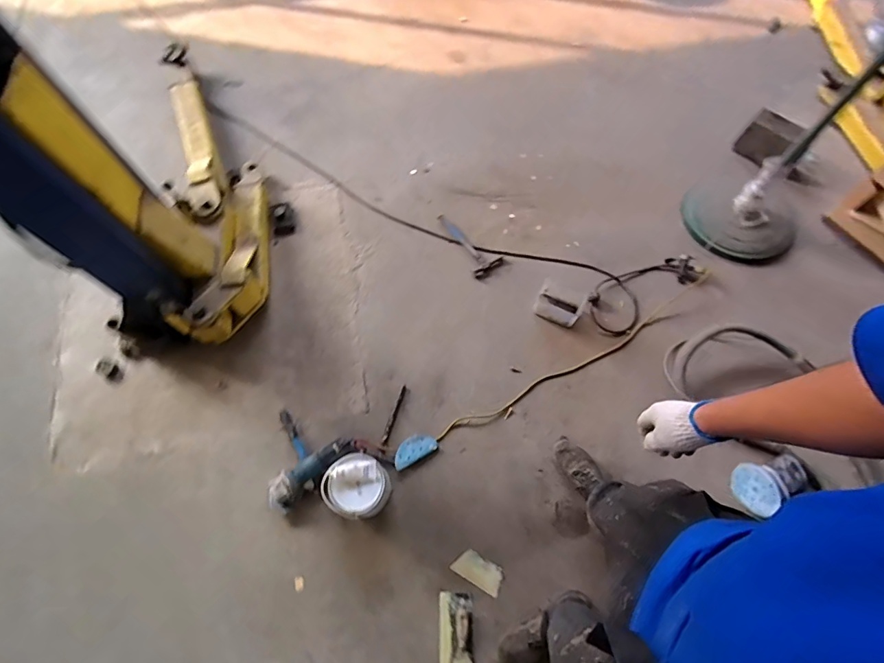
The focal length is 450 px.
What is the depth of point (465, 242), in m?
1.543
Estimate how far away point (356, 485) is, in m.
1.151
